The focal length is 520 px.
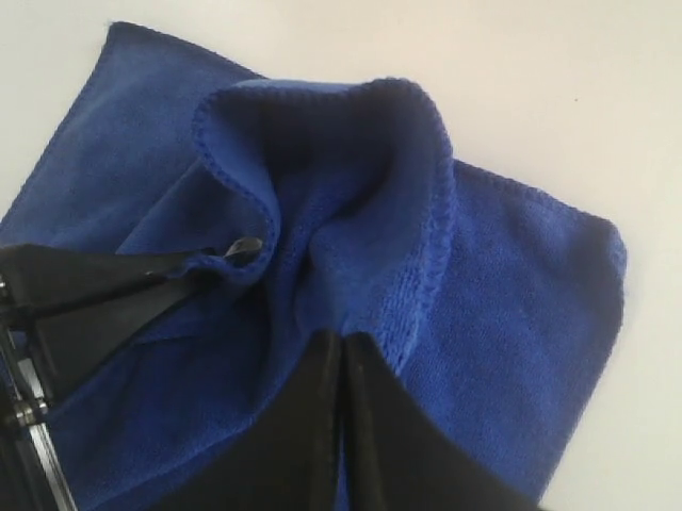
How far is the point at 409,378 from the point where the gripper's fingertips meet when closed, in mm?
103

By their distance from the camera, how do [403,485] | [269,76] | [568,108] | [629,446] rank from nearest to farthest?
[403,485] < [629,446] < [568,108] < [269,76]

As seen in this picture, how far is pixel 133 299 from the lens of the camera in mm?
191

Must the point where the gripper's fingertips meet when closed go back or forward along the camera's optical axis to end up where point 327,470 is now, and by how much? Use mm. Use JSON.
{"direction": "back", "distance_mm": 53}

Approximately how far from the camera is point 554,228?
219 millimetres

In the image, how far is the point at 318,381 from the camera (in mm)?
92

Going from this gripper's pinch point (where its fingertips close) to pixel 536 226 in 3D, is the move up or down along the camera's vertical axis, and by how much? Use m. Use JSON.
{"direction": "up", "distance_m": 0.035}

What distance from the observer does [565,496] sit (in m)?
0.205

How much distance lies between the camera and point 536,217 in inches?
8.68

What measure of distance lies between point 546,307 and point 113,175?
215mm

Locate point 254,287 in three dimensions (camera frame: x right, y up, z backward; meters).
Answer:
(-0.037, -0.024, -0.229)

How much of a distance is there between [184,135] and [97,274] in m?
0.102

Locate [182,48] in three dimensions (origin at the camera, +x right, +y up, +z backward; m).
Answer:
(-0.083, 0.097, -0.279)

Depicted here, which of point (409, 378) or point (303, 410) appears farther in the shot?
point (409, 378)

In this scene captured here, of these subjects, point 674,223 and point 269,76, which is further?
point 269,76

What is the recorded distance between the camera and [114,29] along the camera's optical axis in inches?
11.54

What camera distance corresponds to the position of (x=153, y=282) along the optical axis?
0.644ft

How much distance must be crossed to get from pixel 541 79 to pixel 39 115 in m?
0.264

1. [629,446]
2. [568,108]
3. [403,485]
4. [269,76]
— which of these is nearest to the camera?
[403,485]

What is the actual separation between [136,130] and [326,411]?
23.0cm

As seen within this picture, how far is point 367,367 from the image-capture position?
9.7 centimetres

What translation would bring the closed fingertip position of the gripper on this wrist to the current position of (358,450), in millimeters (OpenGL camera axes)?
(3, 2, 47)

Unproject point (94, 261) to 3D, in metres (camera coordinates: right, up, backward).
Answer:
(-0.087, -0.010, -0.187)

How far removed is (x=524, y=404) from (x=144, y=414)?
160mm

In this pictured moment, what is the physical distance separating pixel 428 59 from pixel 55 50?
0.211m

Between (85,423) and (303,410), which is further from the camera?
(85,423)

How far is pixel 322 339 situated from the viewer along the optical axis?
0.110 metres
